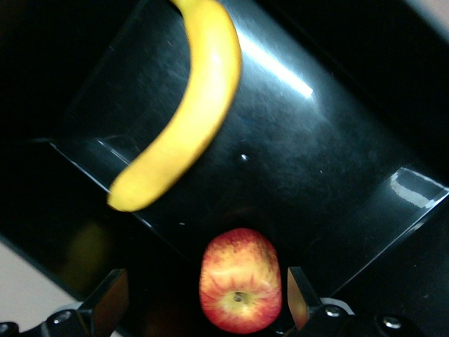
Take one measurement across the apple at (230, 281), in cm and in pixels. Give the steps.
Physical span ≈ 6.1 cm
Edge pixels: (199, 281), (280, 281)
Span in pixels = 280 − 199 = 81 px
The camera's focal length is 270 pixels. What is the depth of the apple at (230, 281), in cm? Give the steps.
Depth = focal length × physical span / span in pixels = 270 × 6.1 / 81 = 20.3 cm
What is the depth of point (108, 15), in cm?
20.8
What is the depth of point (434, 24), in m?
0.119
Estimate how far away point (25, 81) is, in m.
0.193
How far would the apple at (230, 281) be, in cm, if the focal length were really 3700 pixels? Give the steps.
Depth = focal length × physical span / span in pixels = 3700 × 6.1 / 81 = 278.6 cm
